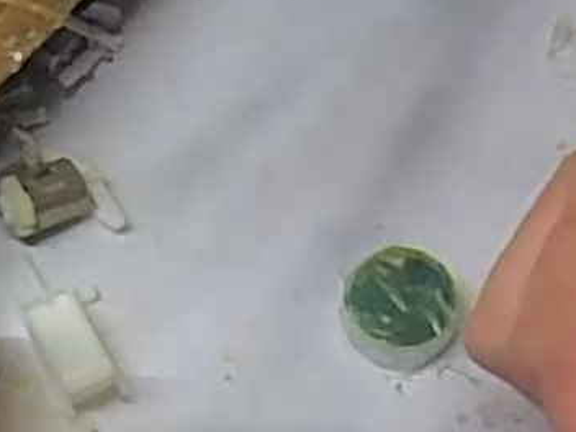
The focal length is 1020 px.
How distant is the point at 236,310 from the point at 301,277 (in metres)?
0.02

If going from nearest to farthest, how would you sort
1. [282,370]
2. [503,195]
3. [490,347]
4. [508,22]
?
[490,347]
[282,370]
[503,195]
[508,22]

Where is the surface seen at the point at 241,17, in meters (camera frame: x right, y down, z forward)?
(-0.017, -0.073, 0.377)

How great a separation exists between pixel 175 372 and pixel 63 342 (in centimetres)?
3.5

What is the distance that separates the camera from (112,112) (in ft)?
1.15

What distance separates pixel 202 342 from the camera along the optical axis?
1.018 feet

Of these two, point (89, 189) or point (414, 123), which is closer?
point (89, 189)

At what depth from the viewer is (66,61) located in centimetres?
35.0

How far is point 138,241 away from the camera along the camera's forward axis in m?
0.33

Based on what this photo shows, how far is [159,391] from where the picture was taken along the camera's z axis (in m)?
0.30

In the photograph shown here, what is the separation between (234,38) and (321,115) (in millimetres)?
44

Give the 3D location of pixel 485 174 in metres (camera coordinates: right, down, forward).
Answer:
(0.064, -0.014, 0.348)

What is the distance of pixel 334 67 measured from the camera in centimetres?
36.9

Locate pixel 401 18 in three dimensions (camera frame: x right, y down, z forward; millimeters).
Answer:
(41, -72, 382)

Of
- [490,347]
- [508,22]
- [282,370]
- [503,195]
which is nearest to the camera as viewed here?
[490,347]

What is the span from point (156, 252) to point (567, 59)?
0.16 meters

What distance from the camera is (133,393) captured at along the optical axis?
29.9 centimetres

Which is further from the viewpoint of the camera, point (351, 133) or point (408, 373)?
point (351, 133)

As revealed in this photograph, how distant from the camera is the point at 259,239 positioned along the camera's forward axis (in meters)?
0.33

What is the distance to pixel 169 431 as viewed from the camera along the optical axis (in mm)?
294

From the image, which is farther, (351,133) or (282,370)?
(351,133)

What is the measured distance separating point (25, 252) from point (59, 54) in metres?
0.07

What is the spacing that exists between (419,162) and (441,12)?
2.59 inches
